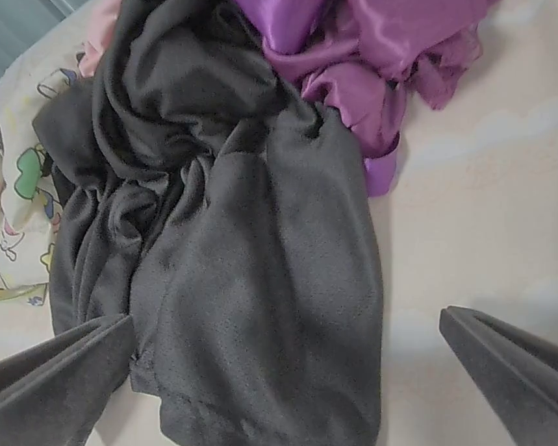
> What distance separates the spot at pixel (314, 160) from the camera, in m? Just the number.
0.150
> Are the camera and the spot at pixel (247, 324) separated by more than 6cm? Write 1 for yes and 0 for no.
1
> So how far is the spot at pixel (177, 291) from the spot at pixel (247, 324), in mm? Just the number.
33
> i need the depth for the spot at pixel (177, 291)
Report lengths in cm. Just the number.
13.8
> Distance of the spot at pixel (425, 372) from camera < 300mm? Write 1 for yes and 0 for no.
1
